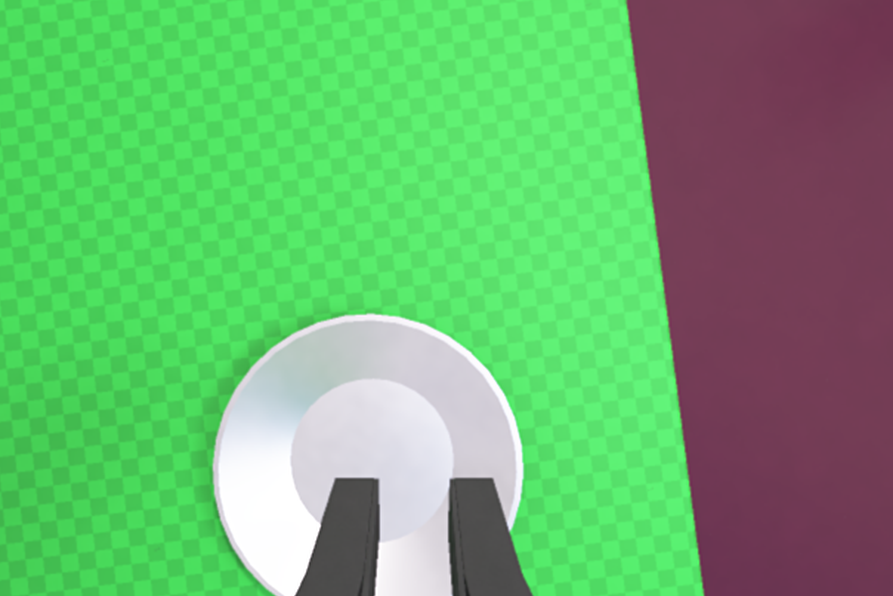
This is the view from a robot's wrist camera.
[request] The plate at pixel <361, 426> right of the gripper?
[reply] no
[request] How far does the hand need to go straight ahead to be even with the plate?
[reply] about 17.2 centimeters
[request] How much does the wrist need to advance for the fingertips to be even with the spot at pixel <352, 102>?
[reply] about 24.8 centimeters
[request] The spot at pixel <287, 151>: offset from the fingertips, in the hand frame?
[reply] left by 7.2 centimeters, then up by 5.4 centimeters, then forward by 23.7 centimeters
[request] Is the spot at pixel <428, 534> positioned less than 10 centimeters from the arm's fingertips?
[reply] no
